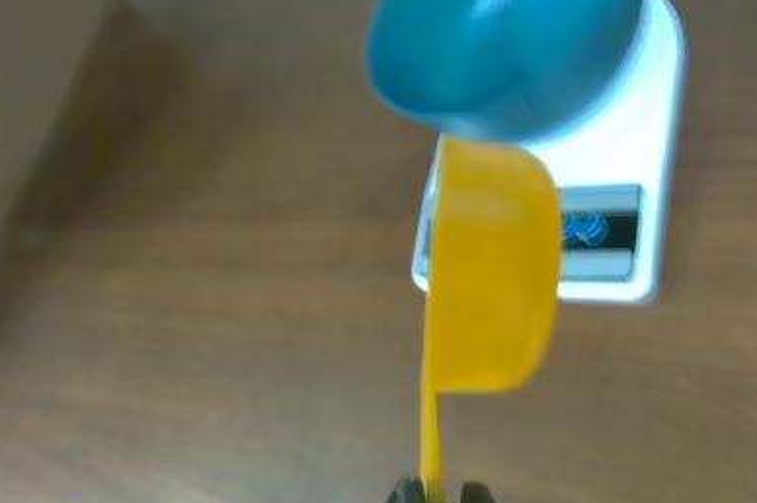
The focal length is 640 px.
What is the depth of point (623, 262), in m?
0.338
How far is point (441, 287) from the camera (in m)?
0.132
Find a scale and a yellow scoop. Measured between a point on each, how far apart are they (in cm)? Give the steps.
Scale: at (605, 154), depth ≈ 36.1 cm
Yellow scoop: at (492, 273), depth ≈ 13.3 cm
Gap in the image plane ≈ 10.6 cm
Depth gap = 36.1 − 13.3 = 22.8 cm
Distance = √(gap in the image plane² + depth gap²) = √(10.6² + 22.8²) = 25.1 cm
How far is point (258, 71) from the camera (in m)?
0.654
